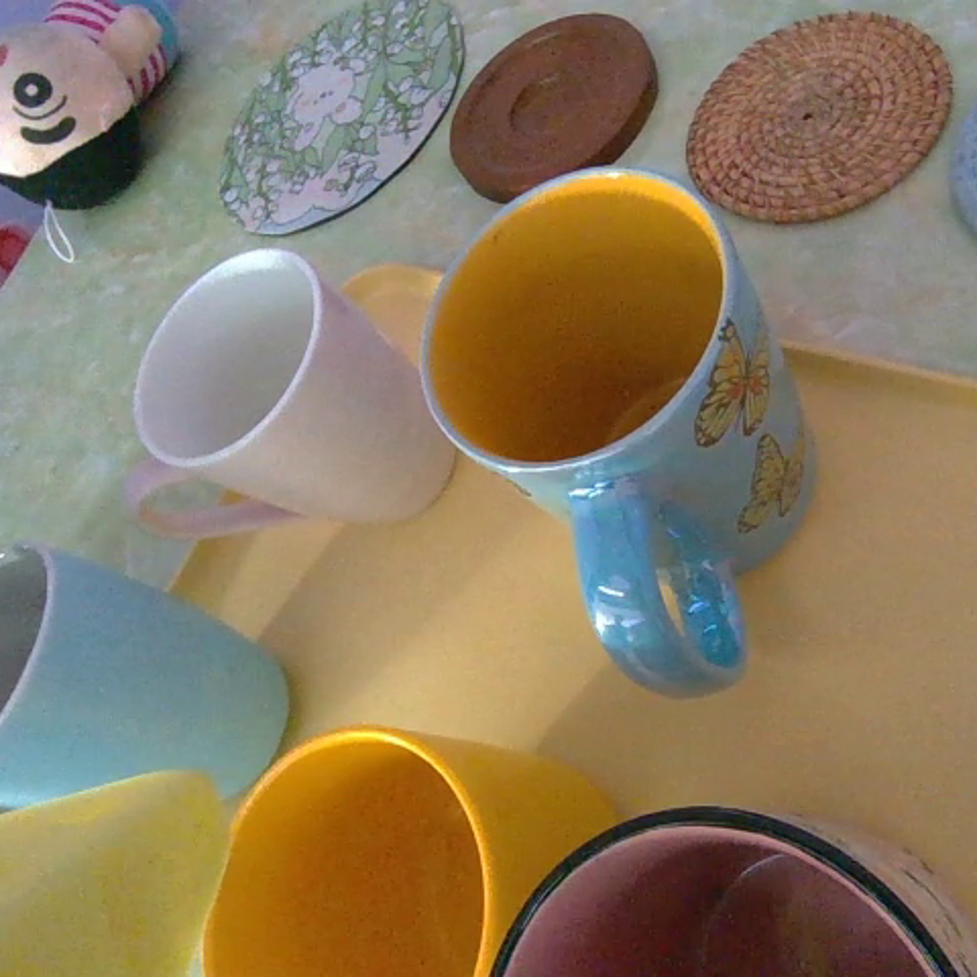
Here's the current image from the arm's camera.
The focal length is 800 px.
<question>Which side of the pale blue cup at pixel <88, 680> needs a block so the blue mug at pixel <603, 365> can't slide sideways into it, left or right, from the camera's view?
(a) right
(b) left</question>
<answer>a</answer>
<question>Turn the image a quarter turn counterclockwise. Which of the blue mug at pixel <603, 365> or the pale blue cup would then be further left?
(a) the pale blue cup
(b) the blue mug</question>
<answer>b</answer>
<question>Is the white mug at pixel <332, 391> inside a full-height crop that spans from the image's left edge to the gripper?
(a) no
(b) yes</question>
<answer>b</answer>
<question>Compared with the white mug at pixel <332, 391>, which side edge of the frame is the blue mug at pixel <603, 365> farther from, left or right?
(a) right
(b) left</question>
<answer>b</answer>
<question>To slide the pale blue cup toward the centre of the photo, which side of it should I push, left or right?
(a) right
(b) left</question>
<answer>b</answer>
